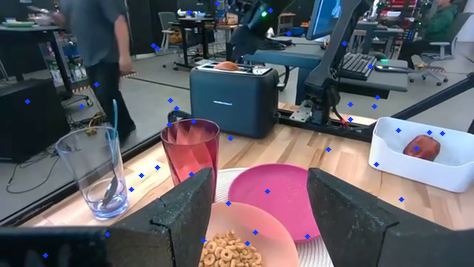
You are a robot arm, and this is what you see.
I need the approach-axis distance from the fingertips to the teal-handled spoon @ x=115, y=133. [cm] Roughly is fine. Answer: About 27cm
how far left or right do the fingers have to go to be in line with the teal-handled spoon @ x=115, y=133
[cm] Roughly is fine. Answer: Left by 21cm
